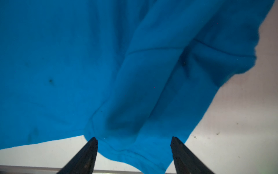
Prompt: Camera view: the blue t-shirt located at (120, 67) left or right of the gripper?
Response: left

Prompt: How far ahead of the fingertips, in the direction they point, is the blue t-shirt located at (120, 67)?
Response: around 5.3 cm

